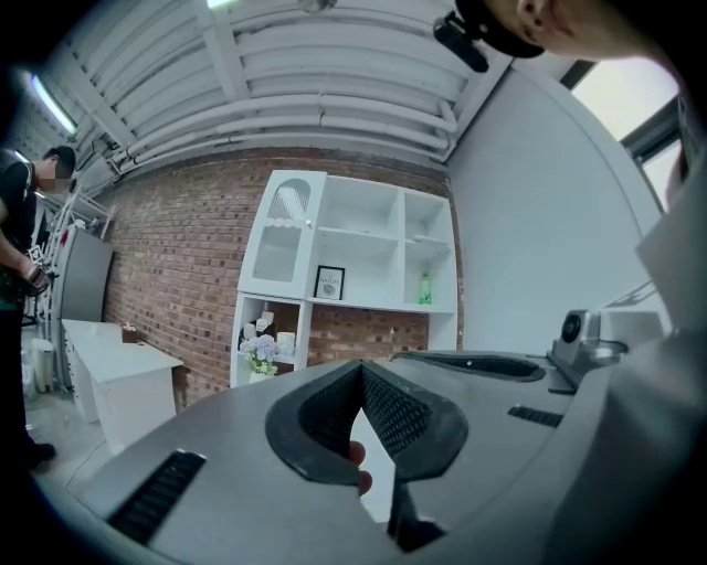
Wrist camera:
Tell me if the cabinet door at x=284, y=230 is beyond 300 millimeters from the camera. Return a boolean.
true
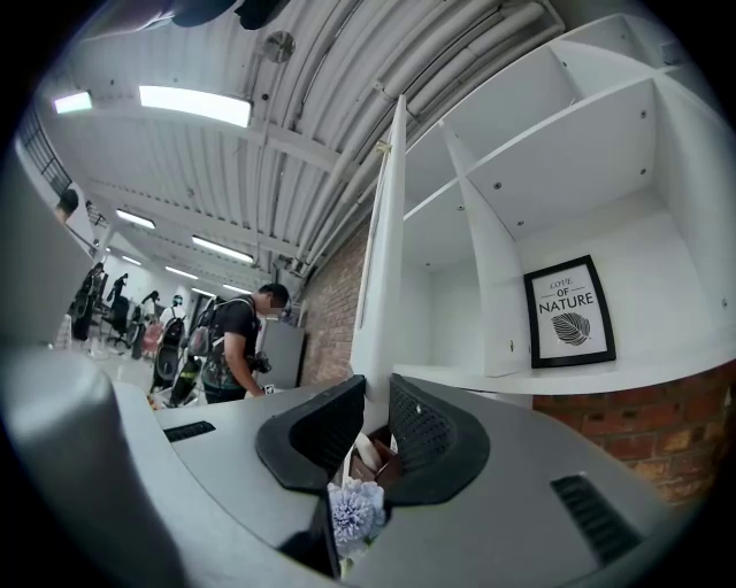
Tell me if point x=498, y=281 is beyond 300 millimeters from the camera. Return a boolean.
false
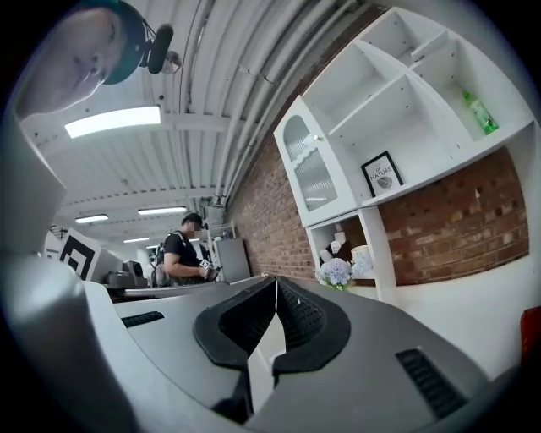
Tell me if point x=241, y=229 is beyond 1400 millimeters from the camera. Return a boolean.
true
